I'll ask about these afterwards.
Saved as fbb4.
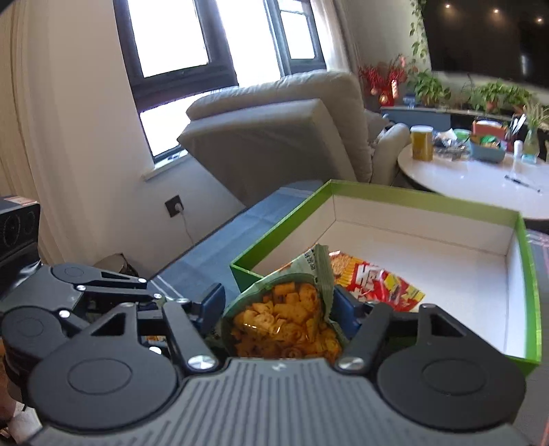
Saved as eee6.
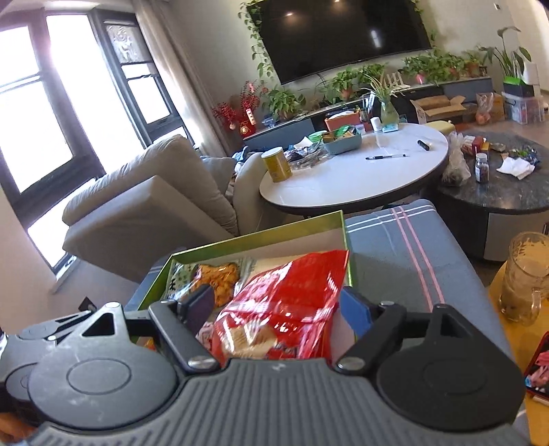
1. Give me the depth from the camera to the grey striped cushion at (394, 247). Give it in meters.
0.310
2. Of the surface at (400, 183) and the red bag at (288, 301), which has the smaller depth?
red bag at (288, 301)
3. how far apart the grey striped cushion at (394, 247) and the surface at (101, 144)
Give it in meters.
1.806
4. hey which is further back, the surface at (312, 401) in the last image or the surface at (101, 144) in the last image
surface at (101, 144) in the last image
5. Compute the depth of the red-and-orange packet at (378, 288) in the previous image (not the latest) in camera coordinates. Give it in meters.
0.205
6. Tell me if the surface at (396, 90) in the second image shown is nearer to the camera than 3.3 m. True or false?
True
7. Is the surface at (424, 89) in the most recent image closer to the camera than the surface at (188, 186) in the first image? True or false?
False
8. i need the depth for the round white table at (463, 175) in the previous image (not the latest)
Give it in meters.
0.647
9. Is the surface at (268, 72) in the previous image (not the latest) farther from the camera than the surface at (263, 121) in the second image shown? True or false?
False
